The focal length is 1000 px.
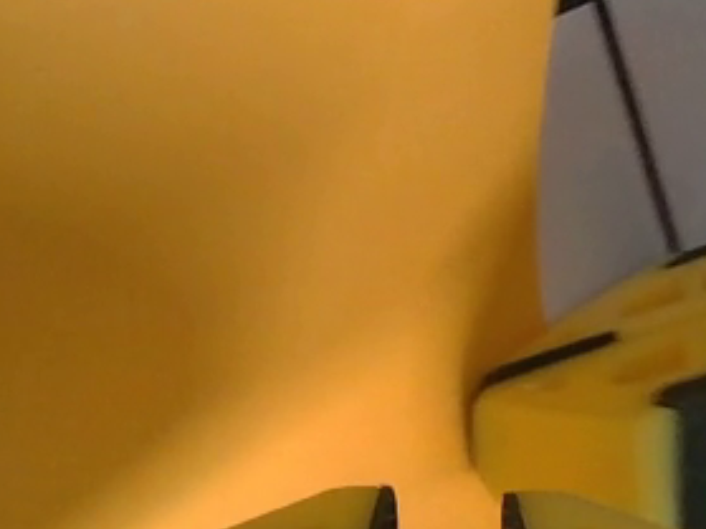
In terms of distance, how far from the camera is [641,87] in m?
0.171

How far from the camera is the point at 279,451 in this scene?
133 mm

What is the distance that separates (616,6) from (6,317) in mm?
110

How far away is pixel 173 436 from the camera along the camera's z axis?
0.410ft

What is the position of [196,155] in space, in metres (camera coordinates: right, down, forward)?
(-0.019, -0.014, 0.125)

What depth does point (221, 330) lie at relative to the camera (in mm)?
128

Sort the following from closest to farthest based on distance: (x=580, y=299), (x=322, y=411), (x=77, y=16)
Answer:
1. (x=77, y=16)
2. (x=322, y=411)
3. (x=580, y=299)

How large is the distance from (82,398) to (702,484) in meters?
0.072

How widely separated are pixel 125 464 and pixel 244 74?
0.049m

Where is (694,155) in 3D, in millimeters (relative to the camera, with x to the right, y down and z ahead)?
(63, -20, 179)

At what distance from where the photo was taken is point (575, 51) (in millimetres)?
161

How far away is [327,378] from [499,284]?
0.032 m

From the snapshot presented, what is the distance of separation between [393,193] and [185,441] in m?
0.043

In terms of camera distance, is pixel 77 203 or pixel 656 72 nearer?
pixel 77 203

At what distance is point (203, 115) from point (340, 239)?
2.5 centimetres

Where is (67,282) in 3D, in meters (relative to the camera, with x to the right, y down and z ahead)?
(-0.032, 0.002, 0.117)

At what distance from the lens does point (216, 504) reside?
129 mm

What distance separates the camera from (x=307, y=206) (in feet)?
0.438

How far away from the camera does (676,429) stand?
11.3 centimetres

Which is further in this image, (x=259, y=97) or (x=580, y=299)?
(x=580, y=299)

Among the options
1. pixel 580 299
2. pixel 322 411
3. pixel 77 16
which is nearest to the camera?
pixel 77 16

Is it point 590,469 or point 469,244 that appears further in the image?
point 469,244

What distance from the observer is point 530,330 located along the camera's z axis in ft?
0.515
